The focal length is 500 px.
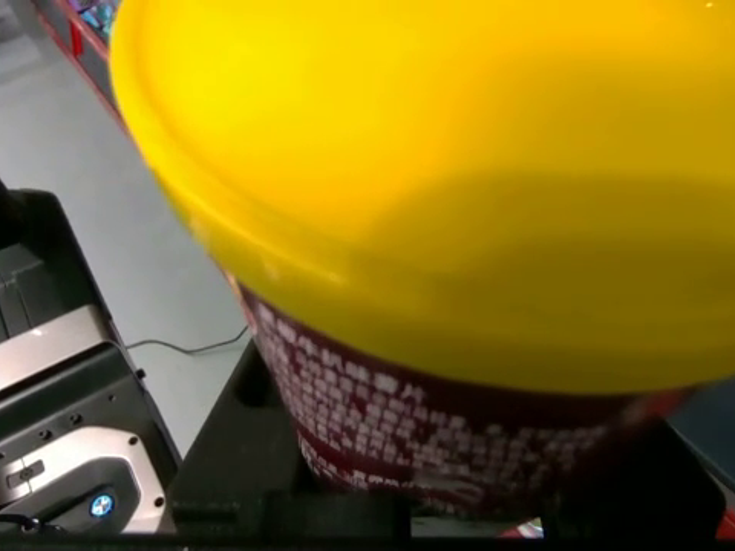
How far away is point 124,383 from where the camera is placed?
1.506ft

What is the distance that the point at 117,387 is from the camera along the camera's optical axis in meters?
0.457

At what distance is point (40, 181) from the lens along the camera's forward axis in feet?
5.908

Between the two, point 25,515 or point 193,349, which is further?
point 193,349

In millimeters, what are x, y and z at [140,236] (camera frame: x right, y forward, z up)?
(-726, 1608, 124)

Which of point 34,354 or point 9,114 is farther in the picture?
point 9,114

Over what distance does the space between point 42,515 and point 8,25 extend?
2833 mm

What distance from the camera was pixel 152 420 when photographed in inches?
17.49

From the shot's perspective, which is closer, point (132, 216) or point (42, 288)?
point (42, 288)

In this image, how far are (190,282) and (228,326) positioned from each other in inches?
8.24

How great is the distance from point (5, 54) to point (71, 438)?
2.569 m

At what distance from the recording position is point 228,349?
135.5 centimetres

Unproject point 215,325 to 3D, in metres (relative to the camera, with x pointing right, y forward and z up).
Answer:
(-0.424, 1.401, -0.140)

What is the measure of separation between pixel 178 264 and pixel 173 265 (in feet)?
0.047

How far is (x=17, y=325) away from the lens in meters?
0.451

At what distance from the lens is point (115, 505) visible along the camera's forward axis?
40.6 centimetres

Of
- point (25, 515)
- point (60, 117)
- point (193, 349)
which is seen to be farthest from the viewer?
point (60, 117)

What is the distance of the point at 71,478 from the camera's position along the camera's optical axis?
40.7 cm

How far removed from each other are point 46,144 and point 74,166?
0.201 meters

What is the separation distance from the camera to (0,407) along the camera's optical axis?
1.368 ft

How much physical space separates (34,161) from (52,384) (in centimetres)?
179.6

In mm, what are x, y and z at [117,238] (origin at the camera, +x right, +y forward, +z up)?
(-803, 1616, 119)

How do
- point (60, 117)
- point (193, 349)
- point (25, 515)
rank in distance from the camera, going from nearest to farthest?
1. point (25, 515)
2. point (193, 349)
3. point (60, 117)
